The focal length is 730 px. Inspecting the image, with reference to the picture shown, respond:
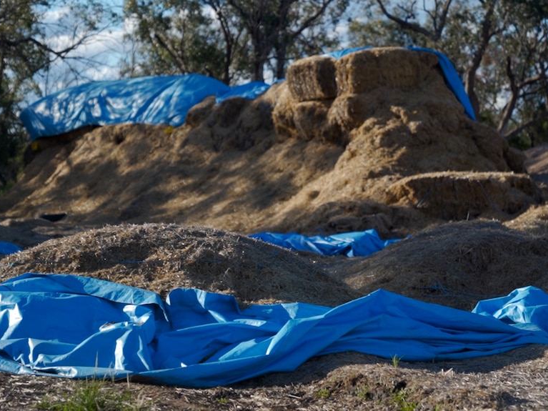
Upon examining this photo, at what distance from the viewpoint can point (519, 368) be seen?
13.9 ft

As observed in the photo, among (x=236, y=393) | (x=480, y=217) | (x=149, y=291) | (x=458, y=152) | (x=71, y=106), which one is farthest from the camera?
(x=71, y=106)

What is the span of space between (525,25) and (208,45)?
33.3 feet

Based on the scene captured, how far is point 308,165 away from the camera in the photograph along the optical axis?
48.3 ft

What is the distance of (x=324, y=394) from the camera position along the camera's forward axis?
3.81 meters

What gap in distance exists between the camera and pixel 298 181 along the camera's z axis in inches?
572

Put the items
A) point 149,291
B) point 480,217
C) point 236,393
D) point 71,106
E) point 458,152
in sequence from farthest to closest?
point 71,106, point 458,152, point 480,217, point 149,291, point 236,393

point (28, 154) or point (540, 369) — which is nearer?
point (540, 369)

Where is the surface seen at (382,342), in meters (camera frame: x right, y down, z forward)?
(0.66, 0.83, 4.44)

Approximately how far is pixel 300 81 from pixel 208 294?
1043 centimetres

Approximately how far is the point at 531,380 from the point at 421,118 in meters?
9.99

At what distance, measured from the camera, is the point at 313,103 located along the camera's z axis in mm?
14889

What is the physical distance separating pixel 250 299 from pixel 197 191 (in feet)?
35.0

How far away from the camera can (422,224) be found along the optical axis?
11497mm

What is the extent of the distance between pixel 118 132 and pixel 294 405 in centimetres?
1625

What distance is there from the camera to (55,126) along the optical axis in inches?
820

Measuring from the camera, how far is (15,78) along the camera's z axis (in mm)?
28444

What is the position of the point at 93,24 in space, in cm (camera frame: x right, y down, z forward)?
(-434, -436, 1759)

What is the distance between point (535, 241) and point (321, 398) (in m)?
4.77

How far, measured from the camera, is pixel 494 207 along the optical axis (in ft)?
38.1

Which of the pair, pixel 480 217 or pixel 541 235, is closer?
pixel 541 235

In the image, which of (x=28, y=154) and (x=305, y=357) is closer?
(x=305, y=357)

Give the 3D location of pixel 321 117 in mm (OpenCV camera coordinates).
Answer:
(952, -1775, 14813)
